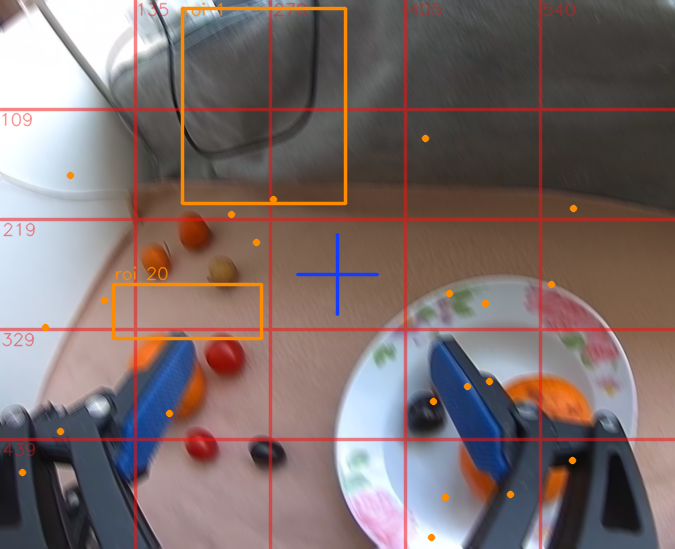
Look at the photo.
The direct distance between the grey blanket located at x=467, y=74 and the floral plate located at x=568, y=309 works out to 6.1 inches.
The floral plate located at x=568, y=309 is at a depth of 6.5 inches.
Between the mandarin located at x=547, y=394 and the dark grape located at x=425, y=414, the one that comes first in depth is the mandarin.
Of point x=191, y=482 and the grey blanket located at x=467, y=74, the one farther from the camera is point x=191, y=482.
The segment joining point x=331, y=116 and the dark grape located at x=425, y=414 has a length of 8.5 inches.
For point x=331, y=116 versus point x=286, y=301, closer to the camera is point x=331, y=116.
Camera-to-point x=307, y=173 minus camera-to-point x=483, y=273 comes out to 2.6 inches.
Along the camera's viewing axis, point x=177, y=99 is 10.6 inches out.
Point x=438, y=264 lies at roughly 9.6 inches from the camera.
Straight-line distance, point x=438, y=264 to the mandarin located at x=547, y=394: 5.4 inches.
